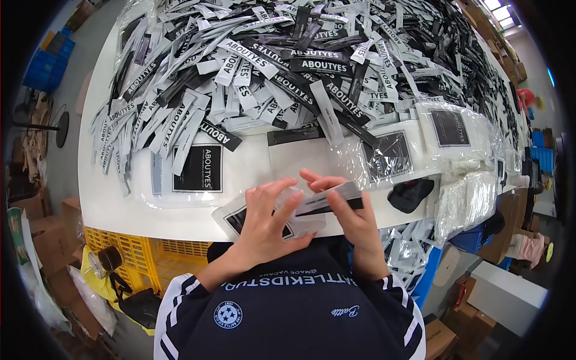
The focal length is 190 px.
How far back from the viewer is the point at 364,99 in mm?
305

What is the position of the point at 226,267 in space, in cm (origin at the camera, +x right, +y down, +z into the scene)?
(-9.9, 14.1, 26.1)

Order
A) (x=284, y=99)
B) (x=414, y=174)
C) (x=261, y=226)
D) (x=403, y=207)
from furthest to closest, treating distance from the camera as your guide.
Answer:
(x=403, y=207), (x=414, y=174), (x=284, y=99), (x=261, y=226)

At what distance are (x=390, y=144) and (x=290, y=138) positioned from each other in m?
0.195

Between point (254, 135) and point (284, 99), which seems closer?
point (284, 99)

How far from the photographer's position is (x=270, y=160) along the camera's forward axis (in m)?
0.338

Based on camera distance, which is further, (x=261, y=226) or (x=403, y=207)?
(x=403, y=207)

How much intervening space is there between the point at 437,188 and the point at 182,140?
56.6cm

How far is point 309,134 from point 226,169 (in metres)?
0.159

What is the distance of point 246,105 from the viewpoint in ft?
0.883

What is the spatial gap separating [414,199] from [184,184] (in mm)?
475

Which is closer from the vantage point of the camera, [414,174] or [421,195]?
[414,174]

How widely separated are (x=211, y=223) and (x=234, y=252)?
3.91 inches

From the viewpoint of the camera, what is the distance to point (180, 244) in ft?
3.301

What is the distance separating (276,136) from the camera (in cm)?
30.4

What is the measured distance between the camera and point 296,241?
25.8 centimetres

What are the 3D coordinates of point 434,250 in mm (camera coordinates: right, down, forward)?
(633, 306, 566)

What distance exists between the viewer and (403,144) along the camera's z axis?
0.313 meters

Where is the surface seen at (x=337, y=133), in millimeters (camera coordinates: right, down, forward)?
(89, -83, 316)

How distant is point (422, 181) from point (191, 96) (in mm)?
504

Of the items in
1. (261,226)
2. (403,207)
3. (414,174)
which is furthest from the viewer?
(403,207)

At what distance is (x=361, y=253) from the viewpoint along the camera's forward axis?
266 millimetres

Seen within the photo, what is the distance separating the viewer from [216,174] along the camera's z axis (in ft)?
0.991
